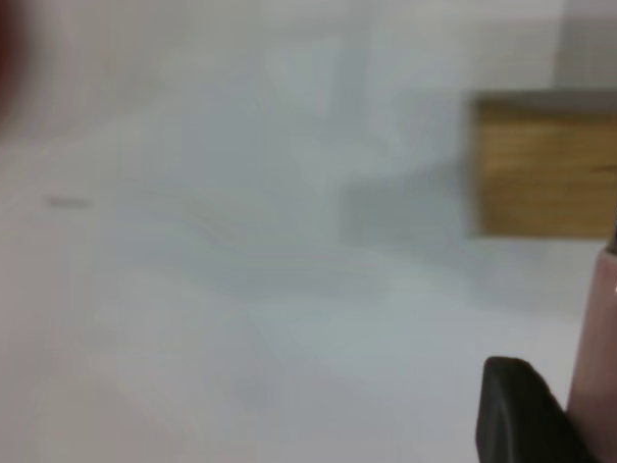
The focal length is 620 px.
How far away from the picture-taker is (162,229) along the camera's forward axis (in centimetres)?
24.2

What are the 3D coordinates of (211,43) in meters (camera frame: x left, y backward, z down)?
(0.032, -0.206, -0.062)

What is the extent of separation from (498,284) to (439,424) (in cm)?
6.7

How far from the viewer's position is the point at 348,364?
247 millimetres

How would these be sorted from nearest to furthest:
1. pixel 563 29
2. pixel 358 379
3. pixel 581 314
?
1. pixel 563 29
2. pixel 581 314
3. pixel 358 379

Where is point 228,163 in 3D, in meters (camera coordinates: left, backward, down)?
(0.029, -0.223, -0.024)

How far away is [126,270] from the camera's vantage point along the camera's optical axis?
255mm

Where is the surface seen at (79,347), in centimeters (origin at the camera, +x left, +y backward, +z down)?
(10.3, -27.9, 5.2)

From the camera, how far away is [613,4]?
17.6cm

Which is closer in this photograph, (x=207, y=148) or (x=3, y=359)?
(x=207, y=148)

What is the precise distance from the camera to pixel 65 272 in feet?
0.86

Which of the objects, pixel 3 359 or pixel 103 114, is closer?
pixel 103 114

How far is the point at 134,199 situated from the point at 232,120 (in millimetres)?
53

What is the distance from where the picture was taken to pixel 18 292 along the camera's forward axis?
0.897 feet

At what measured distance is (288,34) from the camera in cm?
19.9

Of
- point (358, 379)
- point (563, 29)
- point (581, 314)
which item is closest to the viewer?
point (563, 29)

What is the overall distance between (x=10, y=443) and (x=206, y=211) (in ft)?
0.60

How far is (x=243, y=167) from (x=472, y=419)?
132 mm

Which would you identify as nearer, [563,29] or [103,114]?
[563,29]

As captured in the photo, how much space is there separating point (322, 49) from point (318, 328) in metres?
0.11

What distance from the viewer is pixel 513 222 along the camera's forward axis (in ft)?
0.57

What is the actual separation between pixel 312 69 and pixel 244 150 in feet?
0.12

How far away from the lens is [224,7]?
0.20 metres
